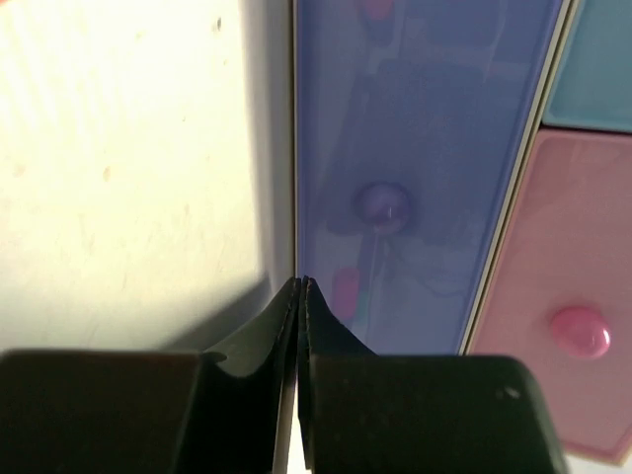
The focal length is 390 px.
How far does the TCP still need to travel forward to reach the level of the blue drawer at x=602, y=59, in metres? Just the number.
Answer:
0.022
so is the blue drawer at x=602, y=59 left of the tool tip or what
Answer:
no
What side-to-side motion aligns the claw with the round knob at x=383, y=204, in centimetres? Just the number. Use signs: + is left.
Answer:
-3.1
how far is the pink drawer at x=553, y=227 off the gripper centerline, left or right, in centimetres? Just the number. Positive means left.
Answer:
-8.7
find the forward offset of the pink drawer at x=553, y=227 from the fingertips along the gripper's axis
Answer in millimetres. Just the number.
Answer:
6
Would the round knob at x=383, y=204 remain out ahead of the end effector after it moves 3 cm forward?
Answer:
no
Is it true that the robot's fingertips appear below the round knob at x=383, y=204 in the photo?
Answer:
yes
